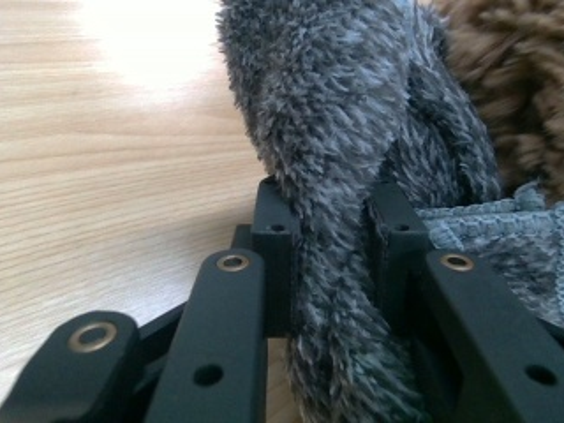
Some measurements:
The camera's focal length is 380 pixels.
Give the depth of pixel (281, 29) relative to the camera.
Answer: 9.9 centimeters
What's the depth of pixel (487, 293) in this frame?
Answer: 6.5 centimeters
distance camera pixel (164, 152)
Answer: 18.7 centimeters
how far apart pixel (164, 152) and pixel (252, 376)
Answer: 15.4 centimeters
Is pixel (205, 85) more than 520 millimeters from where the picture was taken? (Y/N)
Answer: N
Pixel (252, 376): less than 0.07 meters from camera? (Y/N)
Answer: Y
